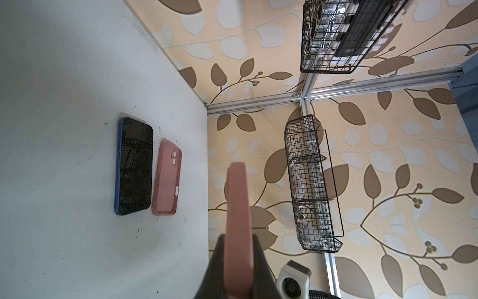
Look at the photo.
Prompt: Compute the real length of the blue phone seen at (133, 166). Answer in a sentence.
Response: The longest side of the blue phone seen at (133, 166) is approximately 14.9 cm.

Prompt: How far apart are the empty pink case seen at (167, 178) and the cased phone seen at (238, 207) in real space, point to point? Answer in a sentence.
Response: The estimated distance from the cased phone seen at (238, 207) to the empty pink case seen at (167, 178) is 34.3 cm.

